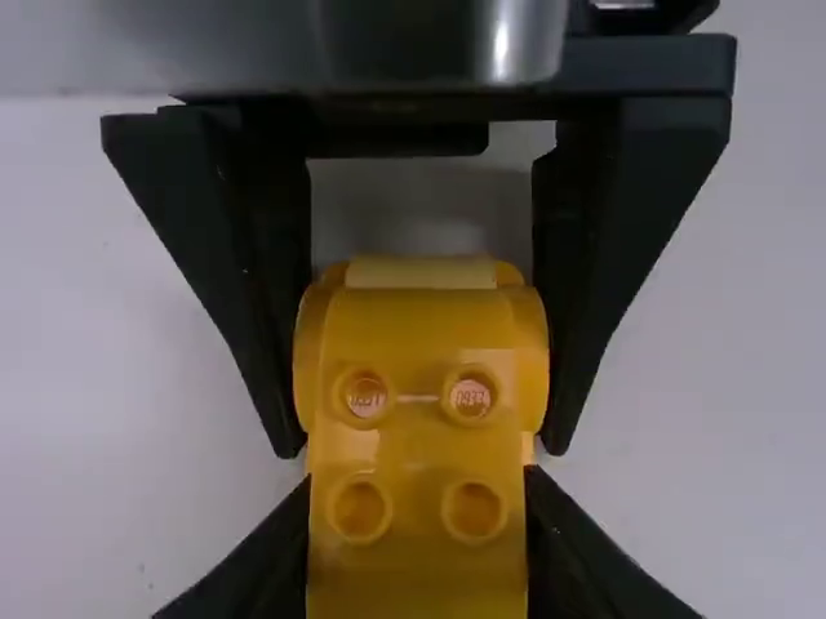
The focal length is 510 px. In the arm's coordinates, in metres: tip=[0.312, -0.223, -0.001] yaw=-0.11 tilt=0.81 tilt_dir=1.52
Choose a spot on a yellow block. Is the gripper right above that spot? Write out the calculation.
Yellow block: pixel (420, 373)
Where the gripper would land: (426, 497)
Gap right in the image ≈ 0.000 m
Gap up in the image ≈ 0.018 m
Image right, in the arm's axes = (cos(yaw), sin(yaw)) = (cos(-0.11), sin(-0.11)) = (0.994, -0.110)
Image up, in the arm's axes = (-sin(yaw), cos(yaw)) = (0.110, 0.994)
Move = gap right · image right + gap up · image up = 0.000 · (0.994, -0.110) + 0.018 · (0.110, 0.994) = (0.002, 0.018) m
New position = tip + move = (0.312, -0.223) + (0.002, 0.018) = (0.314, -0.205) m
Length of the move = √(0.002² + 0.018²) = 0.018 m
Lined up (within 0.02 m)? 0.018 < 0.02, so yes
